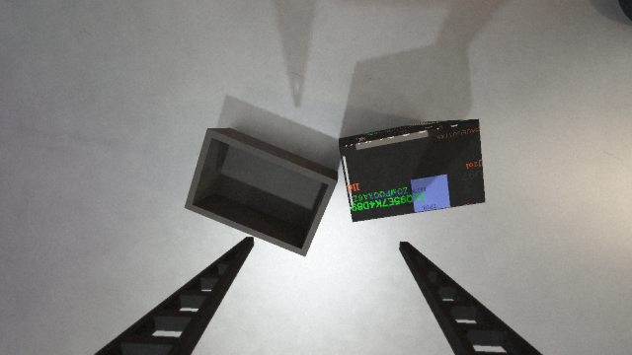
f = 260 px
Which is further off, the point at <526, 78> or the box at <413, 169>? The point at <526, 78> is deeper.
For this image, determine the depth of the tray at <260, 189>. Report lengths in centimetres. The depth is 24.4cm.
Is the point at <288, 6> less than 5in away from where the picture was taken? no
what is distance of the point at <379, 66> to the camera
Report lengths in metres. About 0.217m from the camera.
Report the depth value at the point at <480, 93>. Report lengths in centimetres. I'd estimate 21.4cm.
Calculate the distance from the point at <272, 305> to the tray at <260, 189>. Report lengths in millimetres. 127mm or so.
